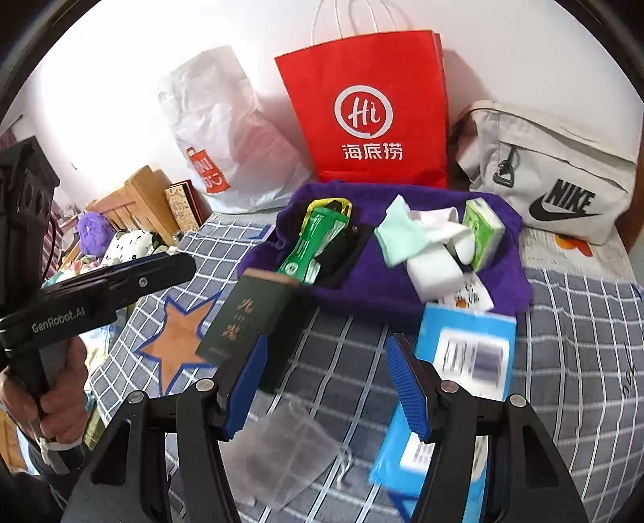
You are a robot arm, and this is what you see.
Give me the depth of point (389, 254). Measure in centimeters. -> Maybe 27.9 centimeters.
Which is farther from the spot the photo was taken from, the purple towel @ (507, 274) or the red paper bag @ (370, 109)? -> the red paper bag
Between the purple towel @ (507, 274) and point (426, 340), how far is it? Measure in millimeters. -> Looks like 147 millimeters.
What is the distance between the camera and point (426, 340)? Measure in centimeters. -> I'd say 18.4 centimeters.
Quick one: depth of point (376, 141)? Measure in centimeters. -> It's about 32.4 centimeters away.
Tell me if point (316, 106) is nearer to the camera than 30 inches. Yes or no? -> Yes
